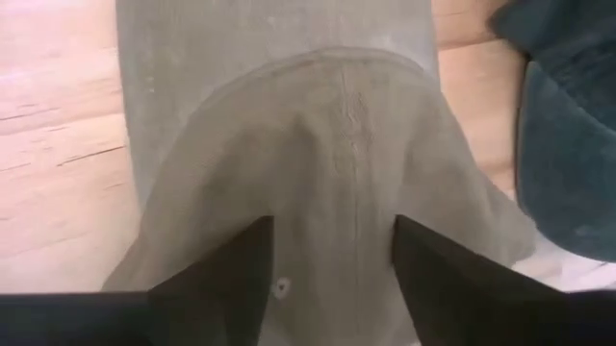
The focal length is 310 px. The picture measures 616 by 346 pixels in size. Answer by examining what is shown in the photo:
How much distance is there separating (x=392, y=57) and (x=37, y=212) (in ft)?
0.49

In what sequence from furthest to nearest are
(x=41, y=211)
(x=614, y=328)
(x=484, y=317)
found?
(x=41, y=211), (x=484, y=317), (x=614, y=328)

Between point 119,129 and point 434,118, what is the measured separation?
123 mm

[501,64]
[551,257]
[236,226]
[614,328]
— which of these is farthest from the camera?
[551,257]

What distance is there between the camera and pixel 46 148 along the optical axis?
12.1cm

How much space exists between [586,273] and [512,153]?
5.41 inches

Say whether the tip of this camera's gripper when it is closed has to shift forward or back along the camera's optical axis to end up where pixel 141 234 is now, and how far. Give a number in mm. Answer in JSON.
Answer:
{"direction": "forward", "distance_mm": 28}

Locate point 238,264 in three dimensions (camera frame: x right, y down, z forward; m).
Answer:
(-0.015, 0.020, 0.068)

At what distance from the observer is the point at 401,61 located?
107 mm

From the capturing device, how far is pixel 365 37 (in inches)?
4.04

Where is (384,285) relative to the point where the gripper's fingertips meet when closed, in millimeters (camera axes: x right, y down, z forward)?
(18, 21, 2)

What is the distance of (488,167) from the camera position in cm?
19.1

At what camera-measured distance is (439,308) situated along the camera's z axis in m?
0.08

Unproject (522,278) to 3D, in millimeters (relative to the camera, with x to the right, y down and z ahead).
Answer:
(45, 21, 64)

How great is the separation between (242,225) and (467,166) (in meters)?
0.08

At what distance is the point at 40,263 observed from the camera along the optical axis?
129 mm

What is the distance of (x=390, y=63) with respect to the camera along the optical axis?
10.4 cm

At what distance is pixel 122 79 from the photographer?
0.12 meters

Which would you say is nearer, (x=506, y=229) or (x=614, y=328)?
(x=614, y=328)

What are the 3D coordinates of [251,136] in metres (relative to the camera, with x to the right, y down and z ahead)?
(-0.016, -0.012, 0.096)

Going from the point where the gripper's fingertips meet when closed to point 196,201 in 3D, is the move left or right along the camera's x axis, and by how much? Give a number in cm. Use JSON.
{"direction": "left", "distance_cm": 4.5}

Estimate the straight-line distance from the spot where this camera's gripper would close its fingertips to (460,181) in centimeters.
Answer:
4.9

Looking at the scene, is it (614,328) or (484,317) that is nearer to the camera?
(614,328)

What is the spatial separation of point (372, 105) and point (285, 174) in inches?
1.39

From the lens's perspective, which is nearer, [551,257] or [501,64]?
[501,64]

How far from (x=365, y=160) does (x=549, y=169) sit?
0.16 m

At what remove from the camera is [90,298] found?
3.5 centimetres
